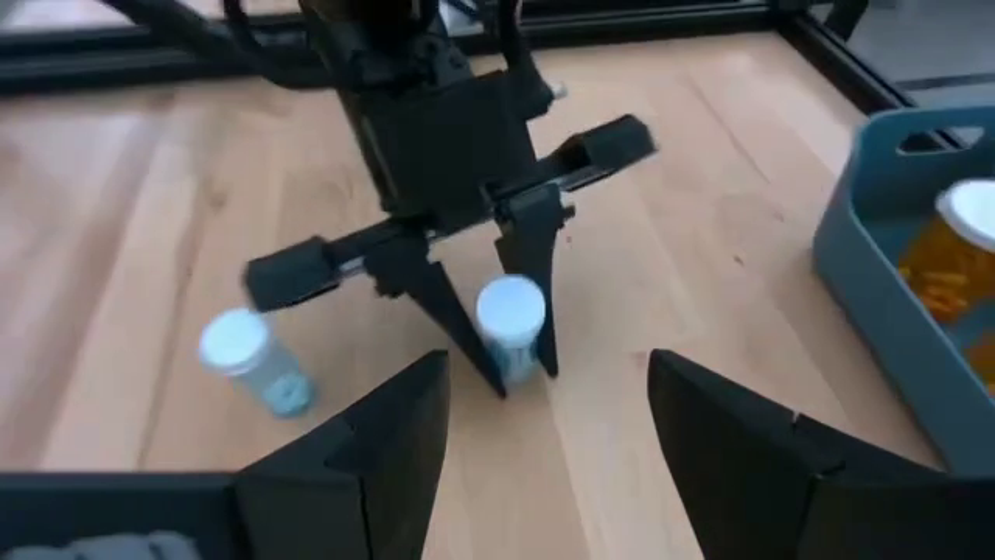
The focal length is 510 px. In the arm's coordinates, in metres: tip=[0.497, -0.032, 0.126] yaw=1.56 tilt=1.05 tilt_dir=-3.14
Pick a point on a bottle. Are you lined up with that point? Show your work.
Bottle: at (243, 352)
Where the gripper would land if it went straight down: (531, 528)
Error right in the image ≈ -0.110 m
Error up in the image ≈ 0.046 m
Image right, in the arm's axes = (cos(yaw), sin(yaw)) = (cos(1.56), sin(1.56)) = (0.011, 1.000)
Image up, in the arm's axes = (-sin(yaw), cos(yaw)) = (-1.000, 0.011)
Move = error right × image right + error up × image up = -0.110 × (0.011, 1.000) + 0.046 × (-1.000, 0.011) = (-0.047, -0.109) m
New position = tip + move = (0.497, -0.032) + (-0.047, -0.109) = (0.450, -0.141) m
Distance to move = √((-0.047)² + (-0.109)²) = 0.119 m
Lined up (within 0.02 m)? 0.119 ≥ 0.02, so no
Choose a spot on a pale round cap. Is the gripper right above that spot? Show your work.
Pale round cap: at (509, 301)
Where the gripper would land if it went straight down: (531, 528)
Error right in the image ≈ -0.008 m
Error up in the image ≈ 0.063 m
Image right, in the arm's axes = (cos(yaw), sin(yaw)) = (cos(1.56), sin(1.56)) = (0.011, 1.000)
Image up, in the arm's axes = (-sin(yaw), cos(yaw)) = (-1.000, 0.011)
Move = error right × image right + error up × image up = -0.008 × (0.011, 1.000) + 0.063 × (-1.000, 0.011) = (-0.063, -0.007) m
New position = tip + move = (0.497, -0.032) + (-0.063, -0.007) = (0.434, -0.039) m
Distance to move = √((-0.063)² + (-0.007)²) = 0.063 m
Lined up (within 0.02 m)? 0.063 ≥ 0.02, so no
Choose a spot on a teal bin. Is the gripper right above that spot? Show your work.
Teal bin: at (893, 181)
Where the gripper would land if it went straight down: (531, 528)
Error right in the image ≈ 0.211 m
Error up in the image ≈ 0.170 m
Image right, in the arm's axes = (cos(yaw), sin(yaw)) = (cos(1.56), sin(1.56)) = (0.011, 1.000)
Image up, in the arm's axes = (-sin(yaw), cos(yaw)) = (-1.000, 0.011)
Move = error right × image right + error up × image up = 0.211 × (0.011, 1.000) + 0.170 × (-1.000, 0.011) = (-0.168, 0.213) m
New position = tip + move = (0.497, -0.032) + (-0.168, 0.213) = (0.329, 0.181) m
Distance to move = √((-0.168)² + 0.213²) = 0.271 m
Lined up (within 0.02 m)? 0.271 ≥ 0.02, so no
